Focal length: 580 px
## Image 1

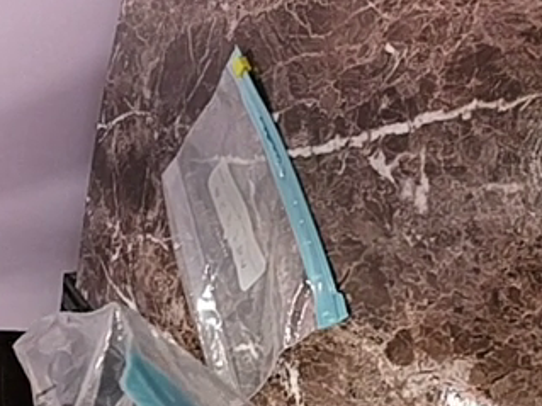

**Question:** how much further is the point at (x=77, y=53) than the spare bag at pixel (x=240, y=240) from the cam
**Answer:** 306 mm

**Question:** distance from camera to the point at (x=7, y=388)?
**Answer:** 521 mm

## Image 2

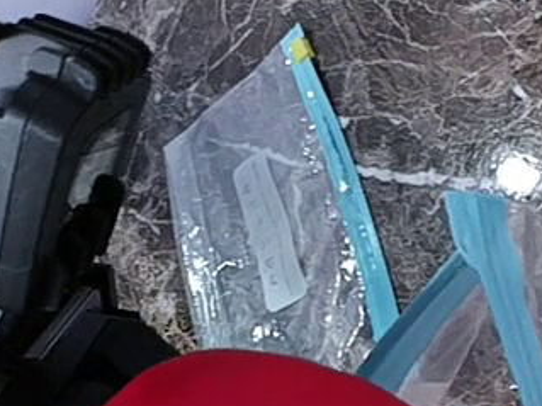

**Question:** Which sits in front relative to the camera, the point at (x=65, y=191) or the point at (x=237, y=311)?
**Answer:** the point at (x=65, y=191)

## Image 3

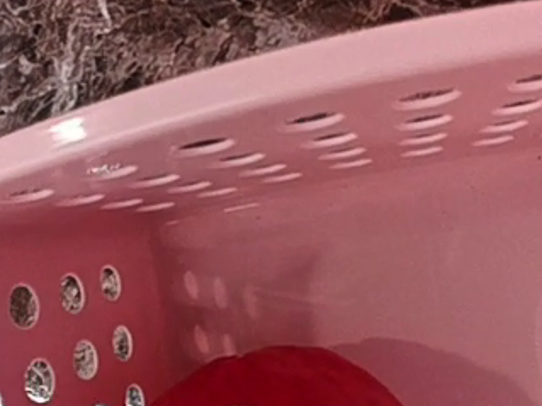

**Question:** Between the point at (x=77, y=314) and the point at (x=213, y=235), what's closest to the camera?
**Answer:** the point at (x=77, y=314)

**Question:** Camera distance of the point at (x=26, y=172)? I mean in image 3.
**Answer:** 70 mm

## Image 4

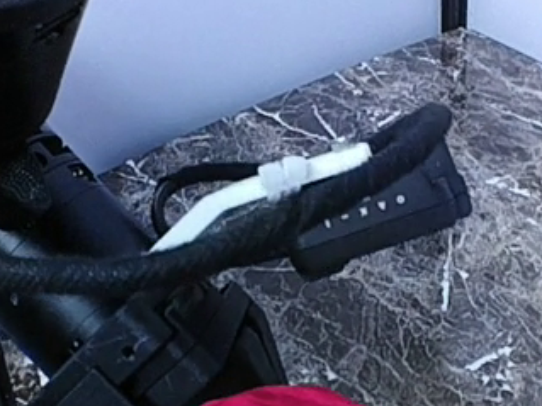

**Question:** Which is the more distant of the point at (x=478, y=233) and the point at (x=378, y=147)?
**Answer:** the point at (x=478, y=233)

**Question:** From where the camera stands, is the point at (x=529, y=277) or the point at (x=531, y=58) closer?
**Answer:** the point at (x=529, y=277)

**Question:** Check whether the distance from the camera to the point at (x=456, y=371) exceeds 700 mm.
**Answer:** no

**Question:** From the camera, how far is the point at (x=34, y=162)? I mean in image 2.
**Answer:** 86 mm

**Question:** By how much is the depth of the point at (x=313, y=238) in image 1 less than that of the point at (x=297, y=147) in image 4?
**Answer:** 315 mm

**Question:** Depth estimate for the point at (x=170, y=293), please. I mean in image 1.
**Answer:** 431 mm

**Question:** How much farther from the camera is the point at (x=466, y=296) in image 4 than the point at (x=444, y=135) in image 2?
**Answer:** 180 mm

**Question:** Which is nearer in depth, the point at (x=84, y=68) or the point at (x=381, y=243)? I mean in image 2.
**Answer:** the point at (x=84, y=68)

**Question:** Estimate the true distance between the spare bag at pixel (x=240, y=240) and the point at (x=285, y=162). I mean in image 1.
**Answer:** 60 mm

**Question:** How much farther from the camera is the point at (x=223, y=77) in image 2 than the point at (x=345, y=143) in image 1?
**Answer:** 85 mm

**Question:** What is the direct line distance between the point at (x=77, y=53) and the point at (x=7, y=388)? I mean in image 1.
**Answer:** 388 mm

